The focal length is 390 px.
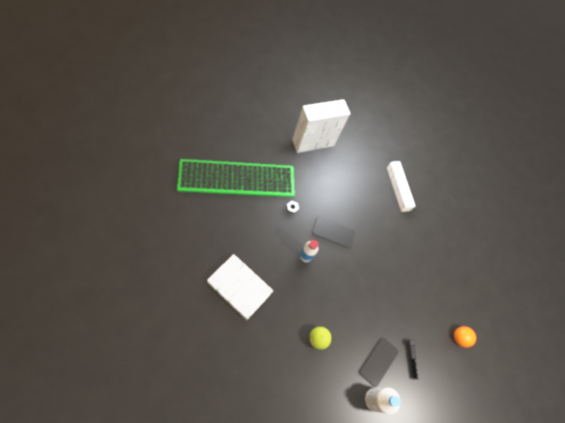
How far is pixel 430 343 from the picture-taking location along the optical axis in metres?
1.362

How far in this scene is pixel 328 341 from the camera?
49.23 inches

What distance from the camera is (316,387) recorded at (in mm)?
1242

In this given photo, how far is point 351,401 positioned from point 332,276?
1.343 feet

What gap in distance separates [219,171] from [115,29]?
0.826 metres

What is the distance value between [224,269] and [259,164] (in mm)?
443

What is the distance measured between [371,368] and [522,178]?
1110 millimetres

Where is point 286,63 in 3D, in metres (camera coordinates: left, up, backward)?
(-0.017, 0.671, -1.786)

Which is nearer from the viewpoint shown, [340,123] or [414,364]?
[414,364]

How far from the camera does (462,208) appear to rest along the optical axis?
1.619 metres

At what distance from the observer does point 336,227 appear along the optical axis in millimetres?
1477

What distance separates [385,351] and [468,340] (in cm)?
28.7

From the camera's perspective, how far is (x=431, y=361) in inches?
52.59

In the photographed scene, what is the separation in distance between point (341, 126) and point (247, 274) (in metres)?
0.669

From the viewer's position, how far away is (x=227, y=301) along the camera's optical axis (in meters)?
1.306

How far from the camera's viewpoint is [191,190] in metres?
1.437

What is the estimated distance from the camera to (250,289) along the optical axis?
130.9 cm

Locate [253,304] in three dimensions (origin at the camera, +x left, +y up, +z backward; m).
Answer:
(0.097, -0.306, -1.291)

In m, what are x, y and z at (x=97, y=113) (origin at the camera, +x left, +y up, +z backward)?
(0.715, 0.380, -1.519)
